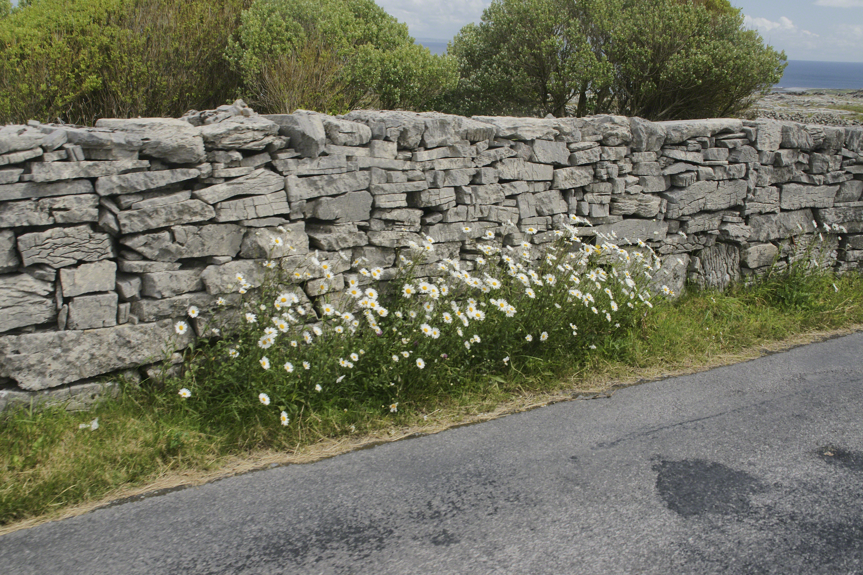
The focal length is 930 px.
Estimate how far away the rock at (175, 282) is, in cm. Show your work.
Opposite edges: (141, 287), (201, 281)
Physical span ≈ 24.7 cm
Apparent span = sqrt((201 - 141)^2 + (287 - 281)^2) = 60 px
Depth = focal length * physical span / apparent span = 930 * 24.7 / 60 = 382.9 cm
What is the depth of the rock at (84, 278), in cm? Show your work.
Opposite edges: (60, 282), (115, 273)
Physical span ≈ 24.8 cm
Apparent span = sqrt((115 - 60)^2 + (282 - 273)^2) = 56 px
Depth = focal length * physical span / apparent span = 930 * 24.8 / 56 = 411.9 cm
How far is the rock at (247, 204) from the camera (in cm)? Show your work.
Opposite edges: (215, 213), (287, 202)
Physical span ≈ 31.4 cm
Apparent span = sqrt((287 - 215)^2 + (213 - 202)^2) = 73 px
Depth = focal length * physical span / apparent span = 930 * 31.4 / 73 = 400.0 cm
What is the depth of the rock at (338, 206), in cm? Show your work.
Opposite edges: (304, 210), (371, 204)
Physical span ≈ 33.2 cm
Apparent span = sqrt((371 - 304)^2 + (210 - 204)^2) = 67 px
Depth = focal length * physical span / apparent span = 930 * 33.2 / 67 = 460.8 cm
